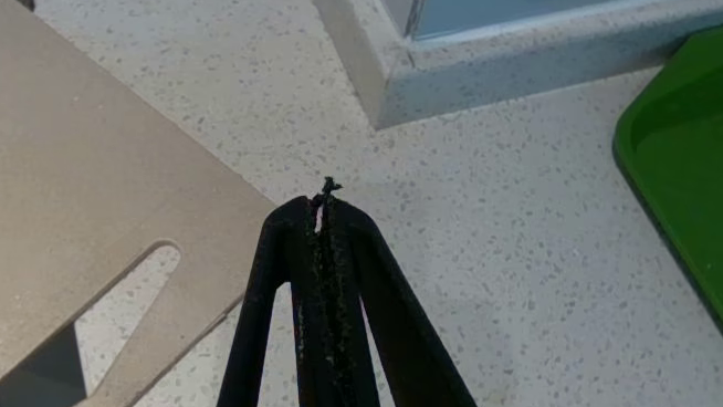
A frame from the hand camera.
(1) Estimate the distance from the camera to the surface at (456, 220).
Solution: 35.0 cm
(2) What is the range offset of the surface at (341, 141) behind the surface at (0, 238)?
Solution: 6.0 cm
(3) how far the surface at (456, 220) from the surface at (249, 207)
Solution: 9.8 cm
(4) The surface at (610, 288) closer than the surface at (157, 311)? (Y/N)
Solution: N
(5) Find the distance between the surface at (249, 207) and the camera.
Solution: 33.3 cm
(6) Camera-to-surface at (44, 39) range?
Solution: 37.0 cm
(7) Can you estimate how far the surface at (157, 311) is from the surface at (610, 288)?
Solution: 20.5 cm
